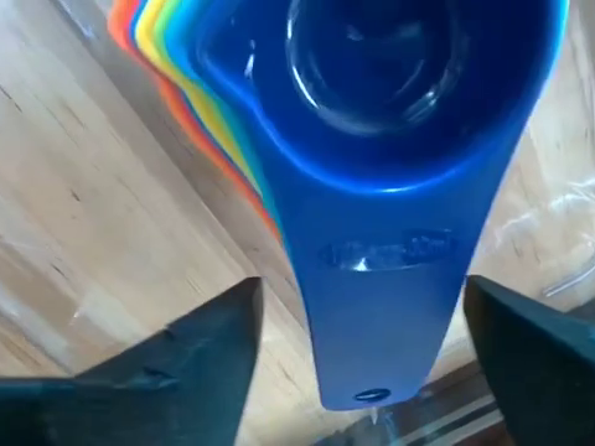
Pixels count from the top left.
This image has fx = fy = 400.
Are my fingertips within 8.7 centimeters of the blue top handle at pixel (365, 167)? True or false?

true

